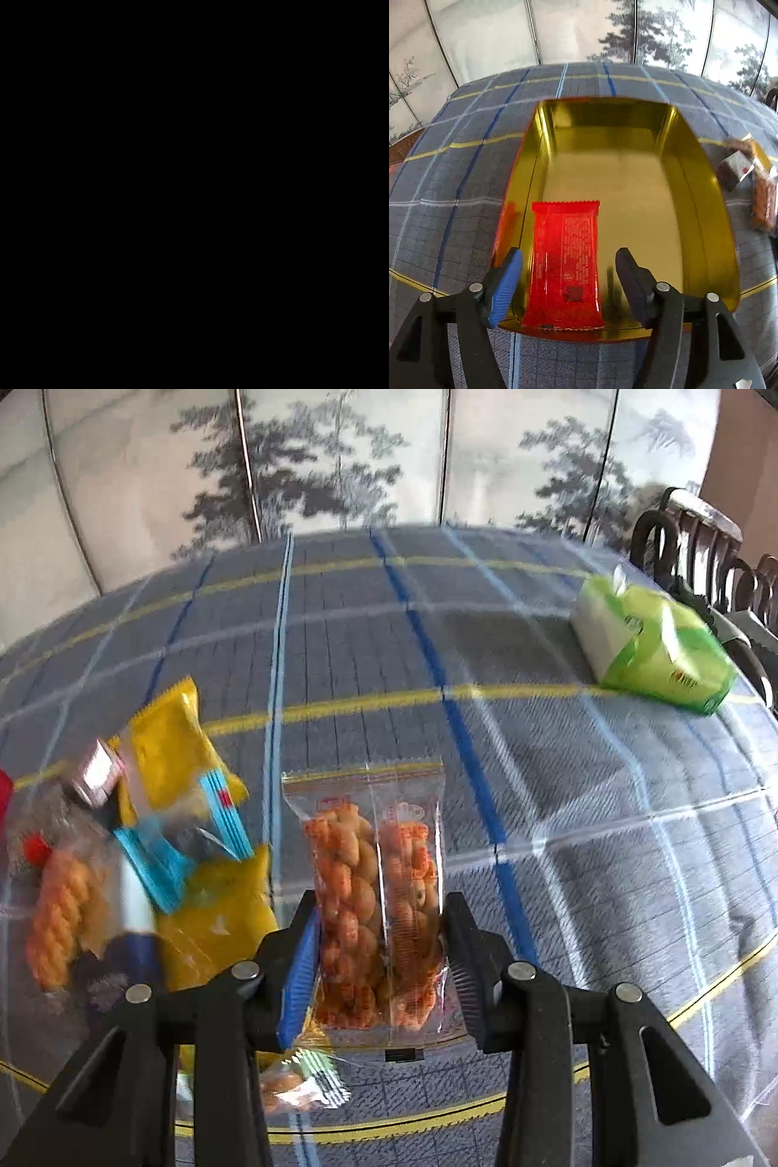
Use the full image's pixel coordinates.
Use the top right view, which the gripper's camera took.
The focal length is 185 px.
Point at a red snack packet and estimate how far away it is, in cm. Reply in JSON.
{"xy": [565, 265], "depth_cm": 13.5}
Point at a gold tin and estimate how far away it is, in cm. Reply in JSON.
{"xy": [629, 191], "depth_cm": 18.0}
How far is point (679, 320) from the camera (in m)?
0.051
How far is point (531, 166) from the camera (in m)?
0.181
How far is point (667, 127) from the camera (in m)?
0.206
